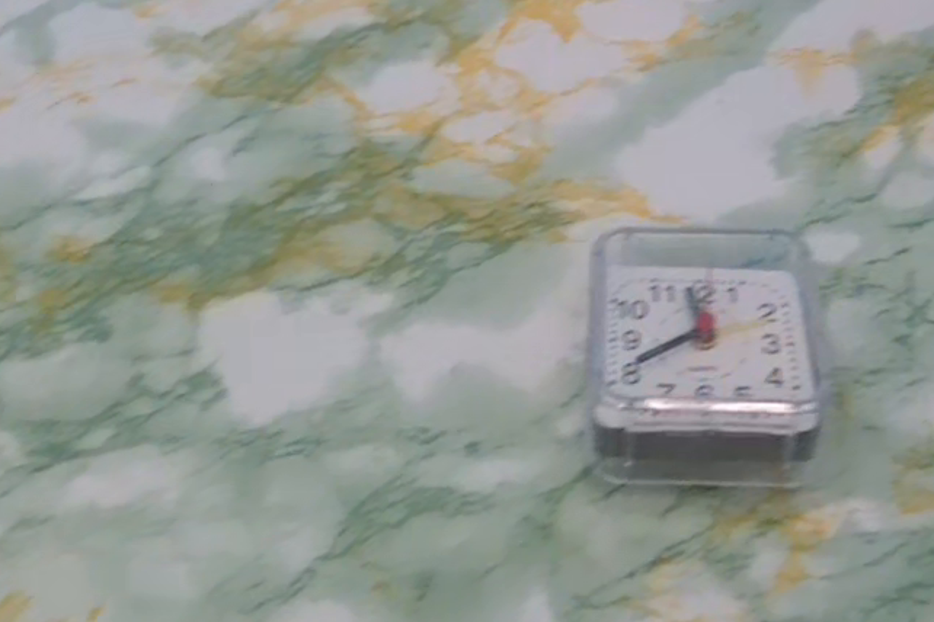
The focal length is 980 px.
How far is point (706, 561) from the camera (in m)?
0.236
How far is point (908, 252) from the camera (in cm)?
28.8
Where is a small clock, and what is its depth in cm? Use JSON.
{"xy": [706, 355], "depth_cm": 23.9}
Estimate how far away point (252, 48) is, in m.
0.336
